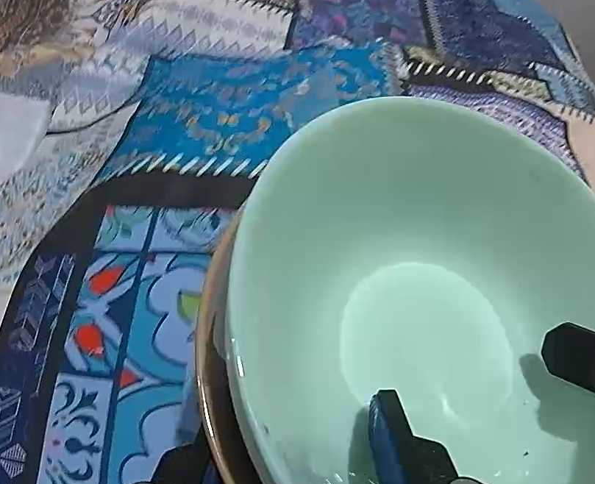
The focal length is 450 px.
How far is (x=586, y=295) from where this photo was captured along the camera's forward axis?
13.8 centimetres

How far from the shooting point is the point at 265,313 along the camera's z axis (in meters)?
0.105

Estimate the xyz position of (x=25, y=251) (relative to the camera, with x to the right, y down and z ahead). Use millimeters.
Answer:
(-153, 1, 221)

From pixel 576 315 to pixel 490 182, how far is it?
5.8cm

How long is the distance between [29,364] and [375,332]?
0.153 meters

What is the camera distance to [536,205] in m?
0.144

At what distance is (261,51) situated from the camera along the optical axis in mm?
486

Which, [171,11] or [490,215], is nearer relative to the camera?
[490,215]

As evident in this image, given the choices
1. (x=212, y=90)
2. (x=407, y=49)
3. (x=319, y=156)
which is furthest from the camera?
(x=407, y=49)

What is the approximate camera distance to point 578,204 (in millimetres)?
139

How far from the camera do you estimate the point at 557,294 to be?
5.70 inches

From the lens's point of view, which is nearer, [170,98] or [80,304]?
[80,304]

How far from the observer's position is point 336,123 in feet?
0.394

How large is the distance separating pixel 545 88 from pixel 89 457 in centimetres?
63.4

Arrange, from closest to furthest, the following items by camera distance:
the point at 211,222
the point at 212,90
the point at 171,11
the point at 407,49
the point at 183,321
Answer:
the point at 183,321 < the point at 211,222 < the point at 212,90 < the point at 407,49 < the point at 171,11

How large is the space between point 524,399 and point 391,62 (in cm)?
32.3

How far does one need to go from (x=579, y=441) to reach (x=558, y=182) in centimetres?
9.0

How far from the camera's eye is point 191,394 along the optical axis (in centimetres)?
17.7

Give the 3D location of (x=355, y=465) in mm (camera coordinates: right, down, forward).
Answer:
(16, 60, 110)

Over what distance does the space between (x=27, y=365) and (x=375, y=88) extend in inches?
12.22

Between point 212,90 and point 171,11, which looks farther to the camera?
point 171,11

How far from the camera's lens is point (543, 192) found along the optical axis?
14.2 centimetres

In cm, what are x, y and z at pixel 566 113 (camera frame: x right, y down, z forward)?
(26.7, -13.6, 38.4)
